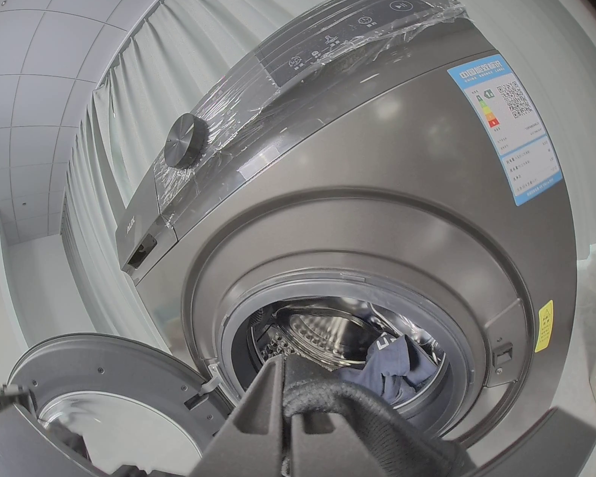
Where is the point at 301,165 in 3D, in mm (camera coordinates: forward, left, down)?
(150, -3, -58)

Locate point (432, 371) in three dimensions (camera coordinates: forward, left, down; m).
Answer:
(0.285, -0.266, 0.247)

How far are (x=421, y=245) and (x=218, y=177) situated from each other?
0.18m

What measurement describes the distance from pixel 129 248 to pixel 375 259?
35.8 cm

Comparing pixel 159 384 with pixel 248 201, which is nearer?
pixel 248 201

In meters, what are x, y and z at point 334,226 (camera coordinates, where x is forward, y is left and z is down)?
(0.160, -0.030, -0.010)

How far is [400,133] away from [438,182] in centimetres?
4.3

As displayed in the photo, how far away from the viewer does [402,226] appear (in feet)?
0.46

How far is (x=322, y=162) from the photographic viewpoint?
145mm

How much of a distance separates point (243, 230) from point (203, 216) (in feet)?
0.16

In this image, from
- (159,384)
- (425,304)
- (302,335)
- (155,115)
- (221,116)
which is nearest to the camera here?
(425,304)

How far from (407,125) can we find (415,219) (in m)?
0.07

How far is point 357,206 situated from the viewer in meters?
0.15

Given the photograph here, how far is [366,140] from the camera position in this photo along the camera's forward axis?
131 mm

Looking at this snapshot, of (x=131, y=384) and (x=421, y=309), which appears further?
(x=131, y=384)

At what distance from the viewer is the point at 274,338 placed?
532mm

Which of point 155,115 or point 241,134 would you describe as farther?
point 155,115

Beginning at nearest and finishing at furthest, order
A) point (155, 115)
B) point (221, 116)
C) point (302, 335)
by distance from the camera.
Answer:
point (221, 116) → point (302, 335) → point (155, 115)

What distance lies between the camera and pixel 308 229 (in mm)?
168

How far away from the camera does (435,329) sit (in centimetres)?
13.9

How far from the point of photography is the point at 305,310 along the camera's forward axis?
0.53 m

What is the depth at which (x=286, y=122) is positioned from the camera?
0.14 meters

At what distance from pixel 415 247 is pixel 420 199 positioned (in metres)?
0.04
